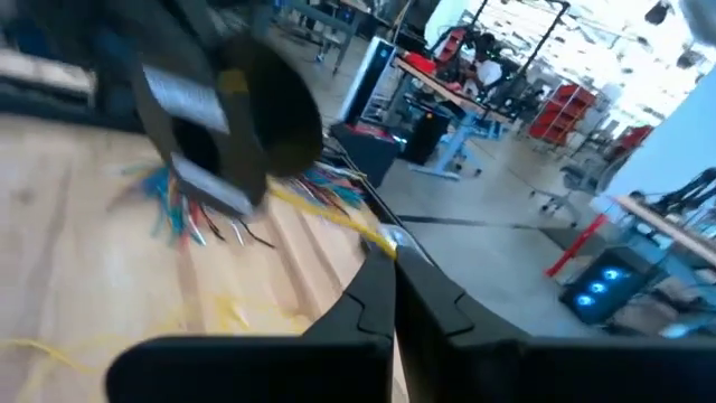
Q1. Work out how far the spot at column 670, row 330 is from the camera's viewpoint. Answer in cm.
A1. 260 centimeters

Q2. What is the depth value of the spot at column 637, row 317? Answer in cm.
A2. 262 centimeters

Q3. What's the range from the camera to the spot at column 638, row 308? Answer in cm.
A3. 276 centimeters

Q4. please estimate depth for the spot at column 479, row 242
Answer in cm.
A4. 268 centimeters

